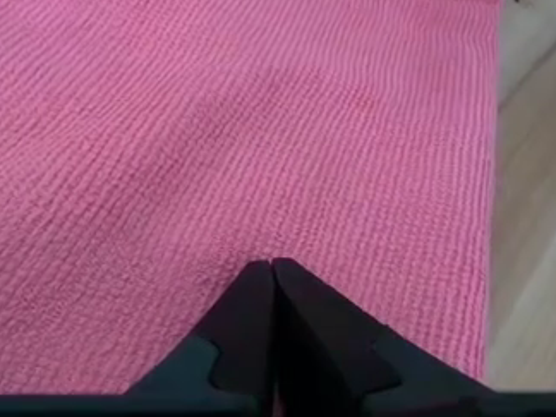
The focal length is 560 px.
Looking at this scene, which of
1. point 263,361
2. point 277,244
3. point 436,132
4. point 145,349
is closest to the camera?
point 263,361

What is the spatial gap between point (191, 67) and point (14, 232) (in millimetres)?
62

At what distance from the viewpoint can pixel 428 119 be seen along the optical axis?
15.4 centimetres

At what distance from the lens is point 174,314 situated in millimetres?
103

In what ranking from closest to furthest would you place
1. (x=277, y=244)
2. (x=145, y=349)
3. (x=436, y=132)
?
(x=145, y=349) < (x=277, y=244) < (x=436, y=132)

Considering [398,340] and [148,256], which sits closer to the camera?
[398,340]

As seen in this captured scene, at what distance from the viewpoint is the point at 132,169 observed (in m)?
0.114

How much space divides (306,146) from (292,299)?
0.186 ft

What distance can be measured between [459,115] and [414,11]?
45 mm

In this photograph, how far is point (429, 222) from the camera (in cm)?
13.5

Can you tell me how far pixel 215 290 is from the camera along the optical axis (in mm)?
108

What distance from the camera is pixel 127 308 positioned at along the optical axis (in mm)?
100

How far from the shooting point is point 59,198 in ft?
0.341

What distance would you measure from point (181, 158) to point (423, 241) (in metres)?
0.058

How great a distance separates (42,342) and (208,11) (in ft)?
0.326

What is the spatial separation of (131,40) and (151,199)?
0.047 meters

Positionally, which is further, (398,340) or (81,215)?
(81,215)

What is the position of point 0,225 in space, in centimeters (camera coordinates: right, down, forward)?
(-5.1, 0.3, 9.7)

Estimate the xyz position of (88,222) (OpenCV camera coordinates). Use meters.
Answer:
(-0.037, 0.003, 0.104)

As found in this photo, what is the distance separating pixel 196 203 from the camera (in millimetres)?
117

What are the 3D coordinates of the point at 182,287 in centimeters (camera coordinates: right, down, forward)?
(-1.8, 1.5, 10.6)

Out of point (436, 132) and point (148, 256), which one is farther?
point (436, 132)

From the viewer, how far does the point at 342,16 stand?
169mm
